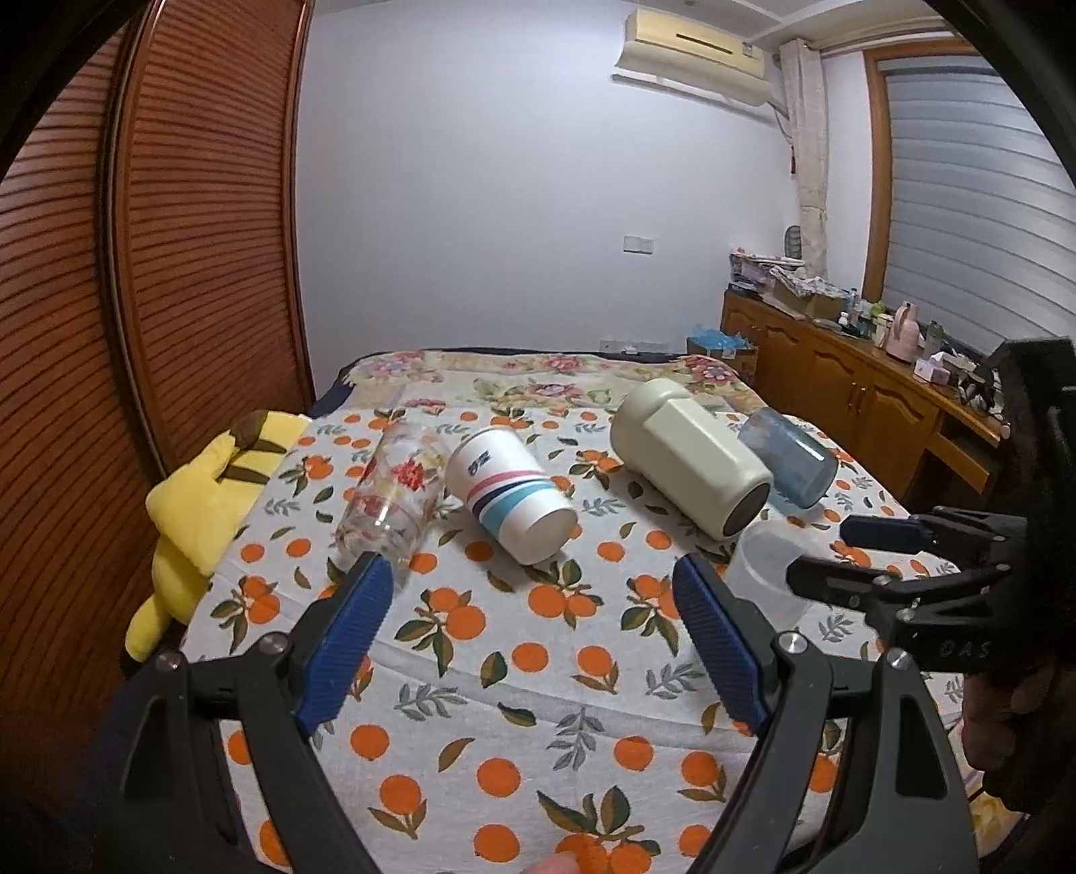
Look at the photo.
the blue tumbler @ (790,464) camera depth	13.1 in
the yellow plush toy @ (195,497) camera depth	15.0 in
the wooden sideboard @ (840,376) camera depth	51.7 in
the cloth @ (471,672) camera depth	7.9 in
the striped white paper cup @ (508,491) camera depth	10.3 in
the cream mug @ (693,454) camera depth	11.6 in
